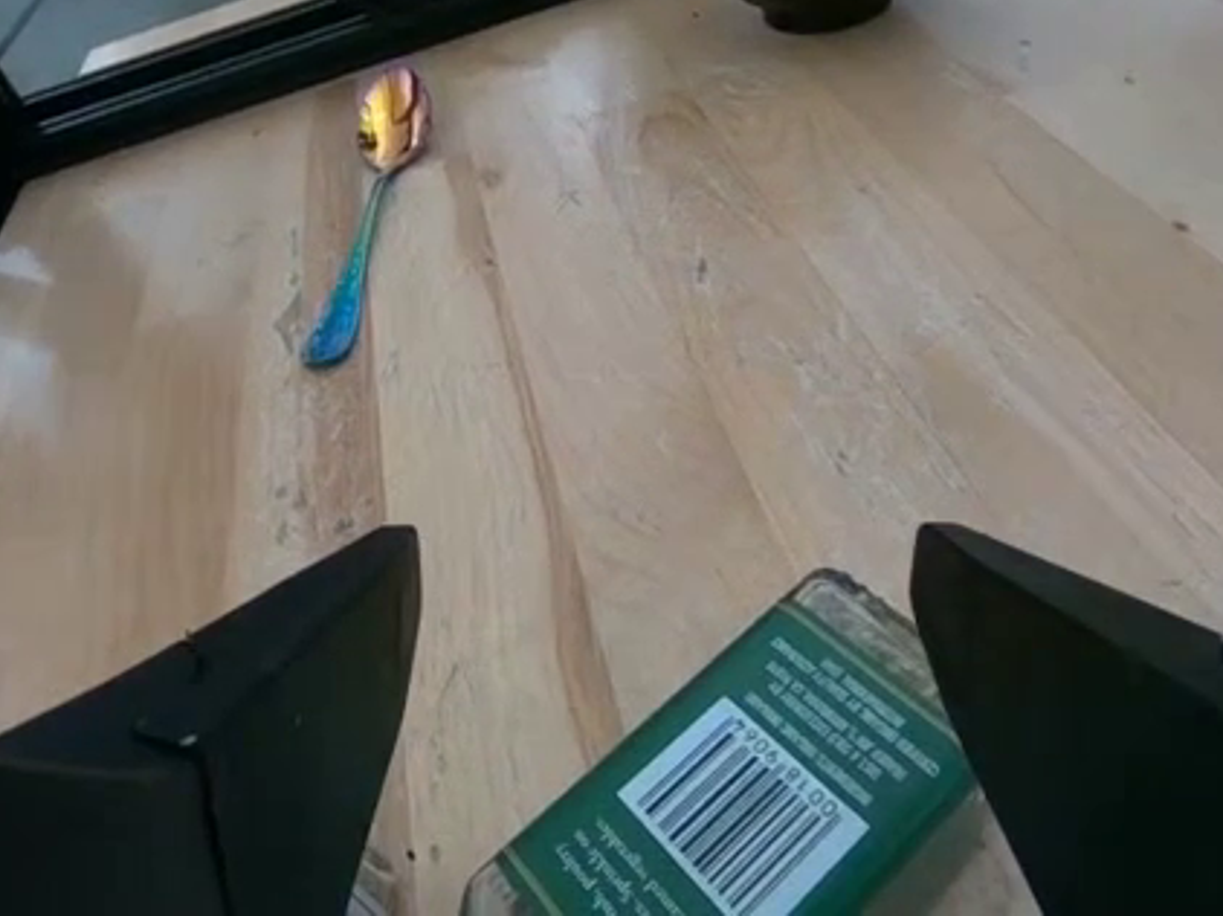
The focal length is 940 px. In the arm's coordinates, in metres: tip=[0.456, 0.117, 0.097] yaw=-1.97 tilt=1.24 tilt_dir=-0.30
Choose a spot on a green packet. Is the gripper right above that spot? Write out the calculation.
Green packet: at (772, 804)
Where the gripper would land: (735, 764)
Gap right in the picture: about 0.005 m
Gap up in the picture: about -0.007 m
Picture right, in the arm's axes = (cos(yaw), sin(yaw)) = (cos(-1.97), sin(-1.97)) = (-0.389, -0.921)
Picture up, in the arm's axes = (-sin(yaw), cos(yaw)) = (0.921, -0.389)
Move = gap right * picture right + gap up * picture up = 0.005 * (-0.389, -0.921) + (-0.007) * (0.921, -0.389) = (-0.008, -0.002) m
Target = tip + move = (0.456, 0.117) + (-0.008, -0.002) = (0.448, 0.115) m
Distance to move = sqrt((-0.008)^2 + (-0.002)^2) = 0.008 m
Lined up (within 0.02 m)? 0.008 < 0.02, so yes
